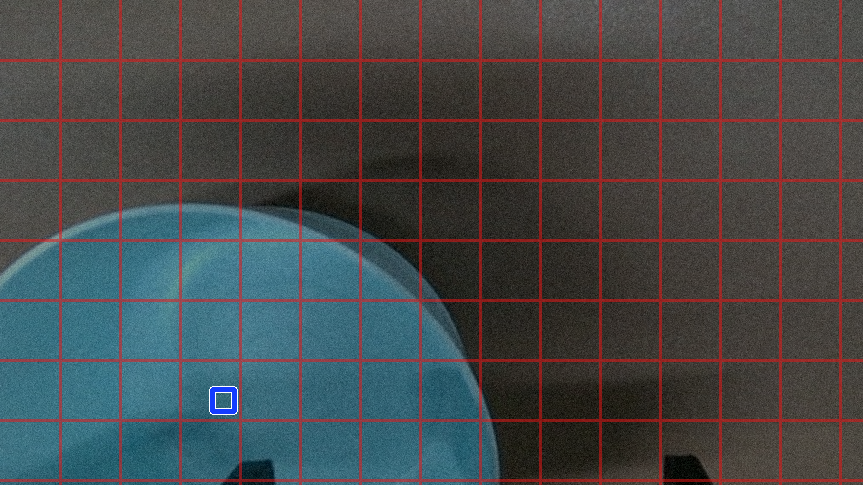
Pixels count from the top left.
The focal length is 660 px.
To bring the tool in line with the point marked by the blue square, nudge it left.
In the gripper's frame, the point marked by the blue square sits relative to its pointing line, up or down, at 9 millimetres up.
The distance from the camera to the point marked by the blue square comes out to 187 millimetres.
